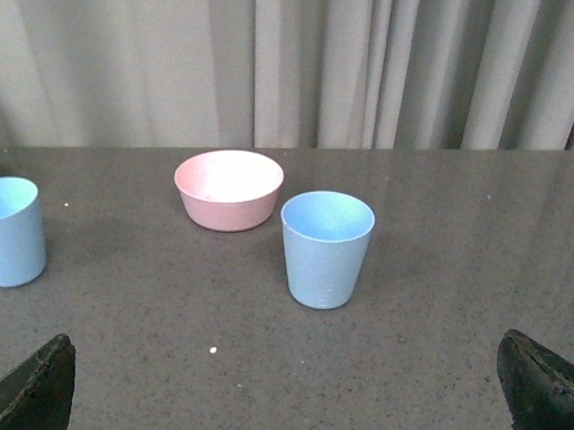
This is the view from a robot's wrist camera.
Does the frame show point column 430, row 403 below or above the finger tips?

below

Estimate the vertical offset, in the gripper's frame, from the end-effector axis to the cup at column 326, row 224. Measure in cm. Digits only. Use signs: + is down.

15.7

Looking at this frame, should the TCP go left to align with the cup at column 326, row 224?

no

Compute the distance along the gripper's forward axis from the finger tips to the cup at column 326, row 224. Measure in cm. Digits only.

32.9

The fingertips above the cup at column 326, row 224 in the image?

no

